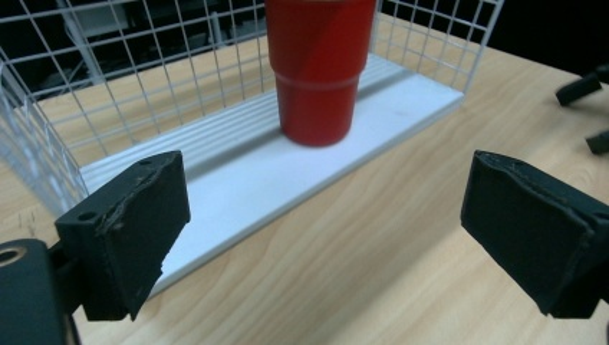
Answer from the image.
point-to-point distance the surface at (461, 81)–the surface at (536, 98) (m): 0.09
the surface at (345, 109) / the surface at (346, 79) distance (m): 0.04
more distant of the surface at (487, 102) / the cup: surface at (487, 102)
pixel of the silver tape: Silver tape not visible.
